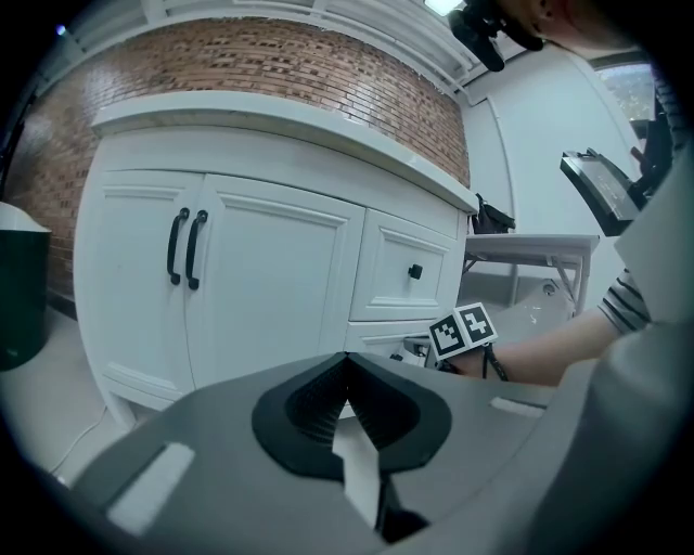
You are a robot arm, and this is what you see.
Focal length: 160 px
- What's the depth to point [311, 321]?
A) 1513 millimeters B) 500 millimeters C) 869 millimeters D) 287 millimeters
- D) 287 millimeters
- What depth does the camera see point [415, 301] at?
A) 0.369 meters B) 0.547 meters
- A) 0.369 meters
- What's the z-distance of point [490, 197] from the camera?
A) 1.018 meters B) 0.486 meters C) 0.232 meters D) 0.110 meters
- A) 1.018 meters
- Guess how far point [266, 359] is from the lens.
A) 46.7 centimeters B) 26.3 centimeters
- B) 26.3 centimeters
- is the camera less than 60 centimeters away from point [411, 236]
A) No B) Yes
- B) Yes
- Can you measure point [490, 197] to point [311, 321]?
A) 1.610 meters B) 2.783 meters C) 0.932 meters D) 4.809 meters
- A) 1.610 meters
